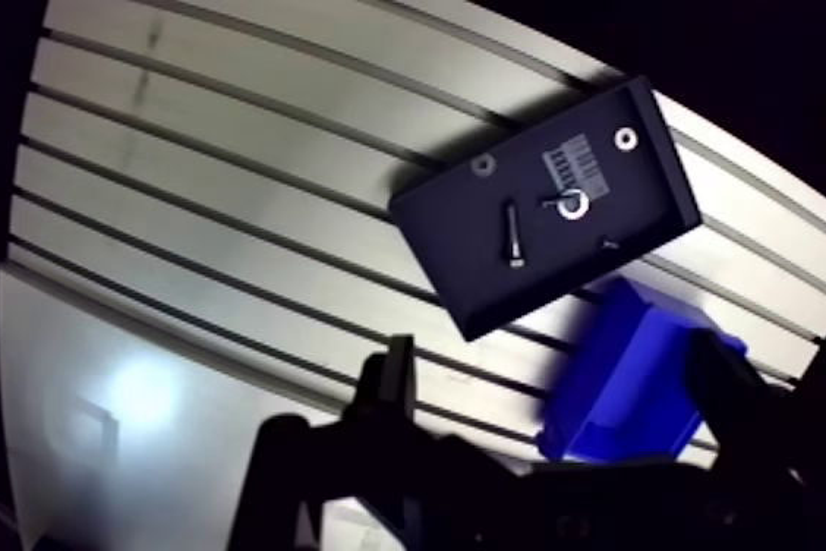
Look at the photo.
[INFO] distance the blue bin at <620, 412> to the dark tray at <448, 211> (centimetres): 24.9
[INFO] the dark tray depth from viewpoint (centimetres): 42.2
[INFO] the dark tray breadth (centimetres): 12.4
